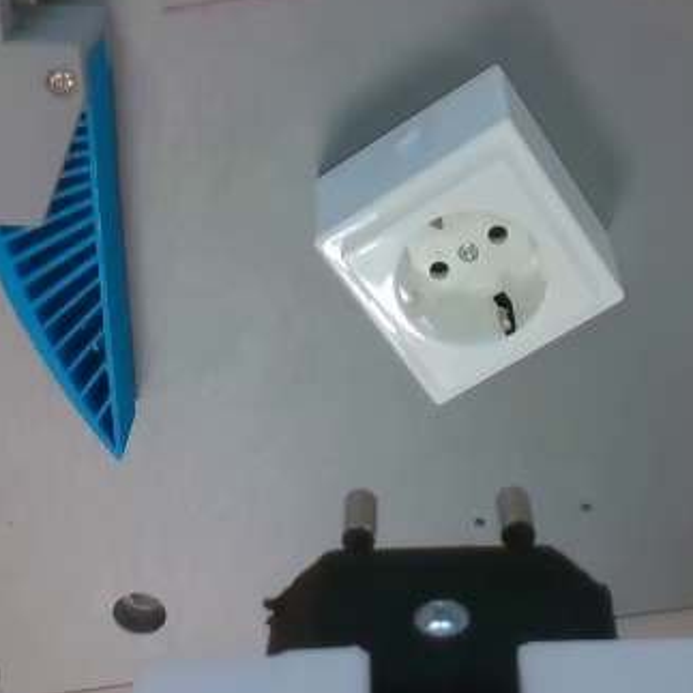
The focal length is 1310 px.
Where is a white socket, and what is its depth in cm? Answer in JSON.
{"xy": [458, 228], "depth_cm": 34.9}
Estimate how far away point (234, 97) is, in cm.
36.5
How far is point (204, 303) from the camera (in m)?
0.395
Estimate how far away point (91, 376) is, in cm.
38.2
